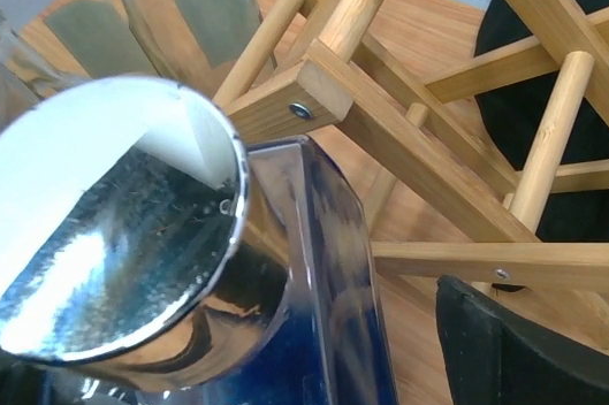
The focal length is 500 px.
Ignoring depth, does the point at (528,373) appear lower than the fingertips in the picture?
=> Yes.
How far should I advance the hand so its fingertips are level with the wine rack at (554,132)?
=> The wine rack at (554,132) is 3.4 in ahead.
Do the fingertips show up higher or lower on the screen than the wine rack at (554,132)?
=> In the image, the fingertips appear lower than the wine rack at (554,132).
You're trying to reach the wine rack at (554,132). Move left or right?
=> Pretty sure it's right.
